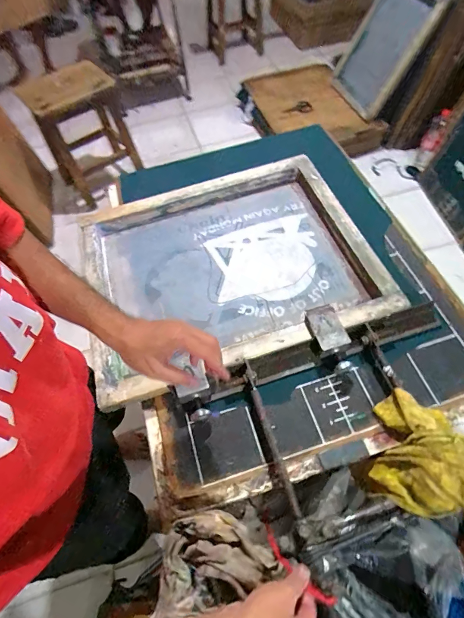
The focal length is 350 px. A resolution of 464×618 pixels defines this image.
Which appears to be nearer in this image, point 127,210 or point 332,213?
point 332,213

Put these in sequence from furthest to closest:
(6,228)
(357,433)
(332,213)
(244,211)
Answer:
(244,211) > (332,213) > (357,433) > (6,228)

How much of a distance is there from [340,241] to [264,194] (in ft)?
0.780

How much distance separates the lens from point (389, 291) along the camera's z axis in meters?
0.638

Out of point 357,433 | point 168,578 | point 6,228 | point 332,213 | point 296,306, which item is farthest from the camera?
point 332,213

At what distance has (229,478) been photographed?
21.14 inches

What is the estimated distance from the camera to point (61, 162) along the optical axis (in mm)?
1942

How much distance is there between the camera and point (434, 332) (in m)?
0.631

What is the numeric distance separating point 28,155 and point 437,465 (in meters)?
2.401

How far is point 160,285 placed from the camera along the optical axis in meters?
0.746

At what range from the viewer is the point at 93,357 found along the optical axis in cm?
62.8

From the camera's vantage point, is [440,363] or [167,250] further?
[167,250]

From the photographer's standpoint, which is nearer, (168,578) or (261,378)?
(168,578)

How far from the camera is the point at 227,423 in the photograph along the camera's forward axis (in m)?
0.577

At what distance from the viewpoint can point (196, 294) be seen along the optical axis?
725 mm

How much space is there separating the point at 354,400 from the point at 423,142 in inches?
76.54

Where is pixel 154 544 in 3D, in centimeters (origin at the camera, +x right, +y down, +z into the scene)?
(-25.6, 78.0, 114.4)

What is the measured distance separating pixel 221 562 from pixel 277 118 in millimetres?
2313

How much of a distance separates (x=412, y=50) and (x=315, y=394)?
2009 mm

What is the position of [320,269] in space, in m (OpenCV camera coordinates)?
(0.185, -0.083, 0.723)

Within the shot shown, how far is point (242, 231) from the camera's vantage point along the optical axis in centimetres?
79.7

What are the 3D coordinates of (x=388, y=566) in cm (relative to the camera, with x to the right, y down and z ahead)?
(32.7, 53.6, 72.0)

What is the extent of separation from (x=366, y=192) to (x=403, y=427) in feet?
1.863
